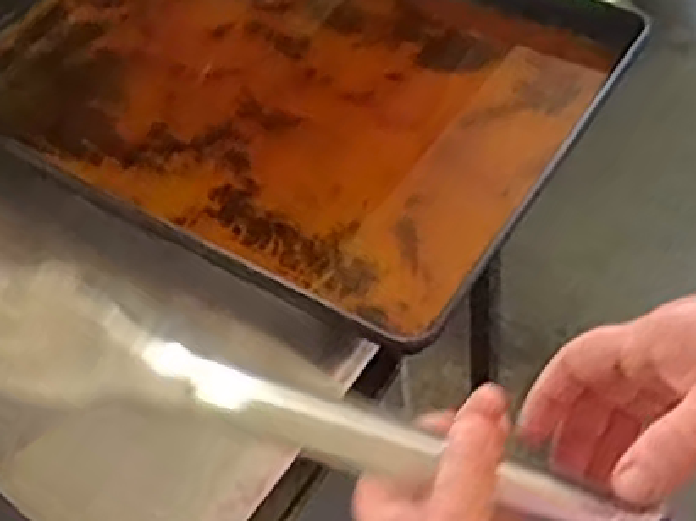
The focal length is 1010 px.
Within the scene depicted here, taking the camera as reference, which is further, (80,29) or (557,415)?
(80,29)

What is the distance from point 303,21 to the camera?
3.264 feet

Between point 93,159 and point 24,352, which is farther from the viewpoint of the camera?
point 93,159

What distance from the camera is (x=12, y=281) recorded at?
0.39 metres

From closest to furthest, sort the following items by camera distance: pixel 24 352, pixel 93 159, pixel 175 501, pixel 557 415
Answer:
pixel 24 352
pixel 557 415
pixel 175 501
pixel 93 159

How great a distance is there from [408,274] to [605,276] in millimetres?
1017

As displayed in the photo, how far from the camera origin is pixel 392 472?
1.292 ft

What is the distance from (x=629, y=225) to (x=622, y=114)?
22.5cm

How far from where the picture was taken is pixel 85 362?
1.269ft

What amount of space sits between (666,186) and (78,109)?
119.1cm

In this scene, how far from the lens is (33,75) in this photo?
956 millimetres

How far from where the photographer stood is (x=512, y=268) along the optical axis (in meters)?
1.62

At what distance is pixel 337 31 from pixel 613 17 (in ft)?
0.86

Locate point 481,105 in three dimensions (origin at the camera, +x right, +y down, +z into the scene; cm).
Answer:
(12.0, -13.9, 90.4)

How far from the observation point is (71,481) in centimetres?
72.4

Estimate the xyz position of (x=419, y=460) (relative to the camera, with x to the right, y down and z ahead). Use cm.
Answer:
(2.7, 7.8, 39.2)

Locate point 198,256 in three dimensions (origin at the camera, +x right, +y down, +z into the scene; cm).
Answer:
(-12.3, -0.4, 83.1)

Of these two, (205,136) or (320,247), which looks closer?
(320,247)

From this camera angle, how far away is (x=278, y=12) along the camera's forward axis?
39.60 inches

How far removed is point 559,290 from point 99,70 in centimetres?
89.3

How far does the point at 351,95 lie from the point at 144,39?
235 mm

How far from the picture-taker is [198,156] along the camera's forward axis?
89.8cm

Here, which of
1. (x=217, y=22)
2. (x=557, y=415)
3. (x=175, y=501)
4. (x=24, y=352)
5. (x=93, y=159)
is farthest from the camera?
(x=217, y=22)
